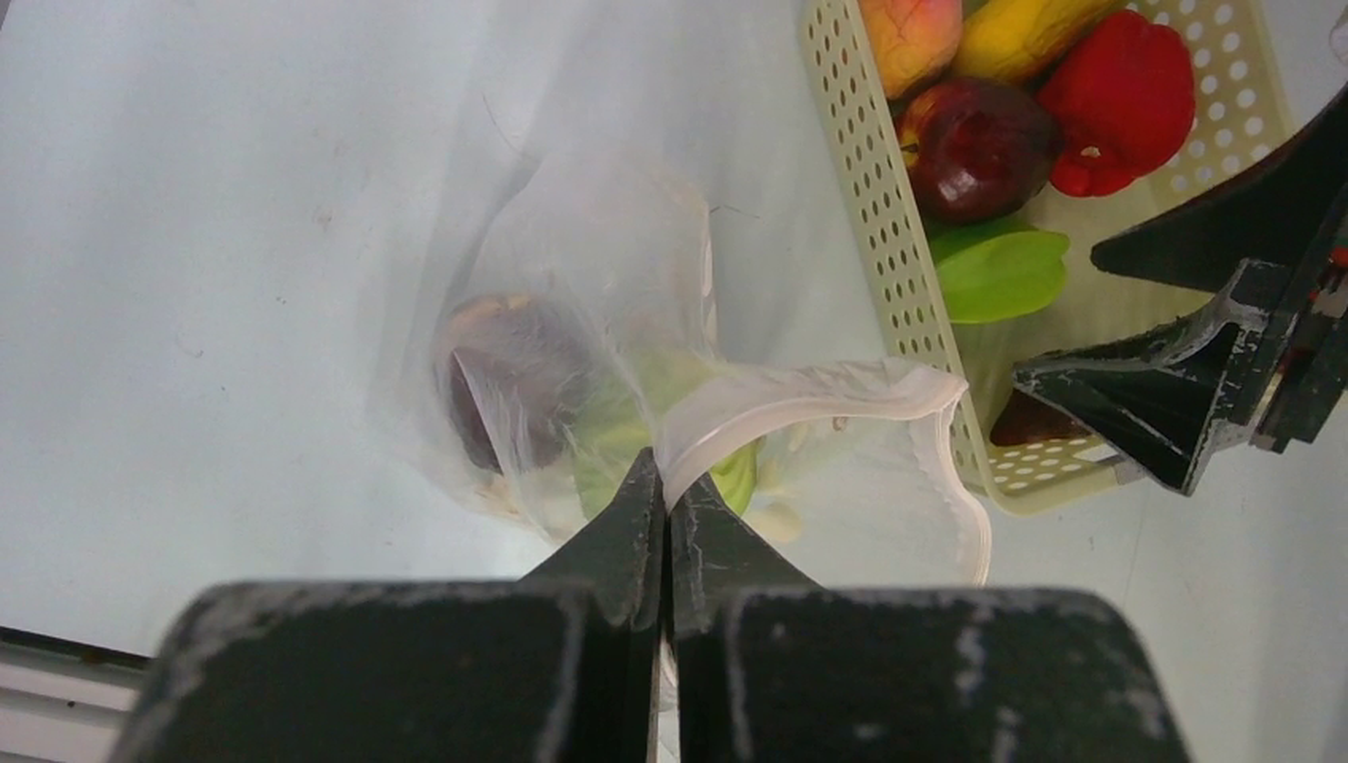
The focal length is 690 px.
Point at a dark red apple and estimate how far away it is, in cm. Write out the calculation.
Pixel: (980, 135)
Edges: (963, 79), (1002, 215)
Span in the image = √((1002 − 963)² + (215 − 79)²) = 141 px
Physical span ≈ 7.0 cm
Distance = focal length × physical span / span in the image = 690 × 7.0 / 141 = 34.3 cm
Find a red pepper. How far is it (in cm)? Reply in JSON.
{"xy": [1116, 94], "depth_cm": 34.4}
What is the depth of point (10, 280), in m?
0.33
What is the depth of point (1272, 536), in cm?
42.6
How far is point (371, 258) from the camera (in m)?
0.35
